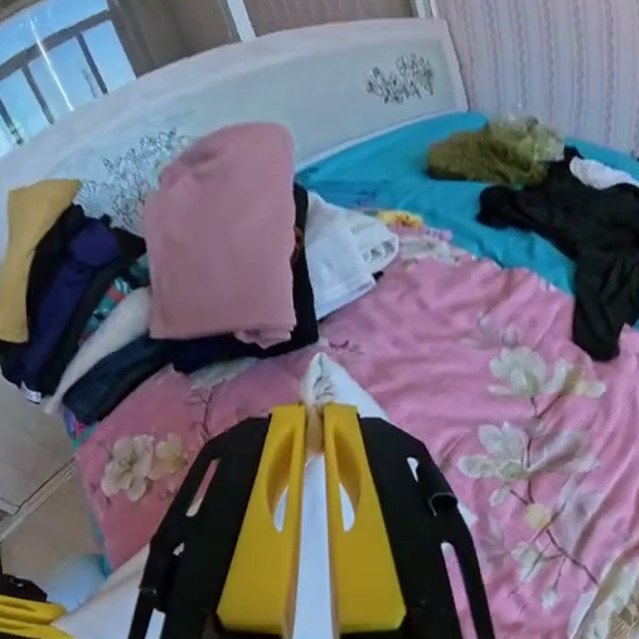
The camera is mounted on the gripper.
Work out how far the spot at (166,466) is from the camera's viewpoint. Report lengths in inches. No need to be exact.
17 in
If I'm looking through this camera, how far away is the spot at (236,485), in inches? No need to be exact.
3 in
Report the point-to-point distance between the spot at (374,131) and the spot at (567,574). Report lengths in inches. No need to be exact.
55 in
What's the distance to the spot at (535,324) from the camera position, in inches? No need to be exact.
19 in
